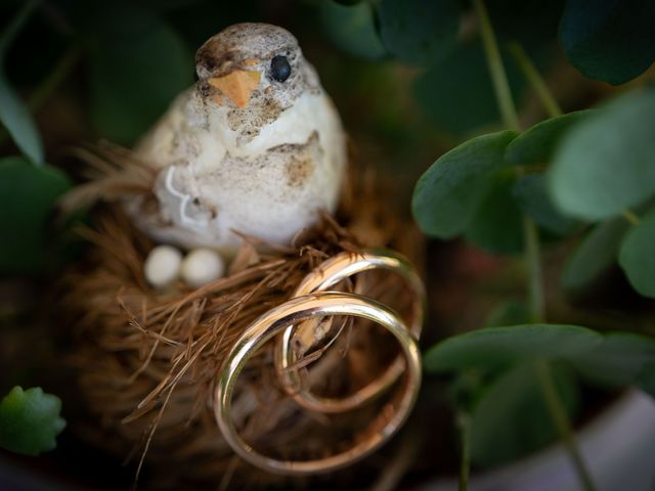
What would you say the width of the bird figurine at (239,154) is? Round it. 2 cm
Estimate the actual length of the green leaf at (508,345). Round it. 2 cm
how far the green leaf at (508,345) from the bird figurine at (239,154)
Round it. 4 cm
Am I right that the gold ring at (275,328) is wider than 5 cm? nope
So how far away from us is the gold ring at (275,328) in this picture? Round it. 9 cm
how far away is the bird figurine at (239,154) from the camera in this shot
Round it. 10 cm
